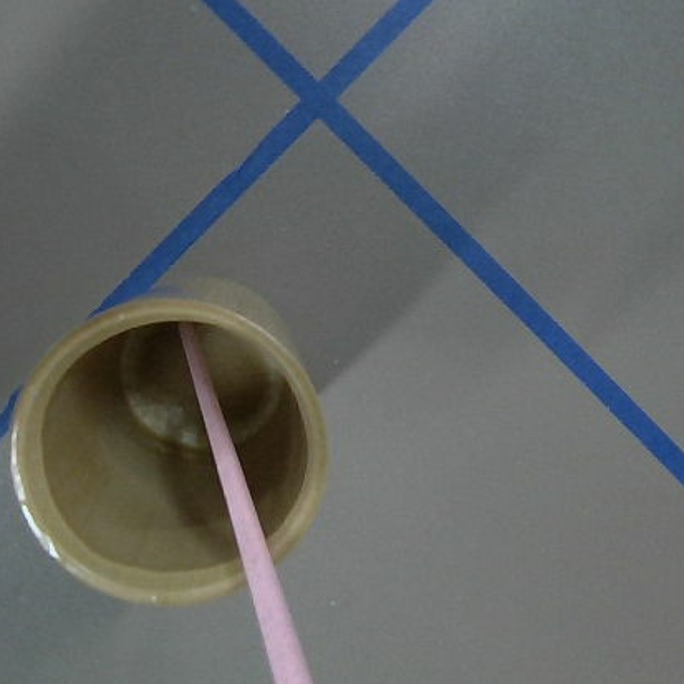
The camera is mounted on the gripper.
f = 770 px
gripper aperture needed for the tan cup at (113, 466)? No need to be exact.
8 centimeters

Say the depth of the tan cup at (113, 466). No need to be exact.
26 centimeters

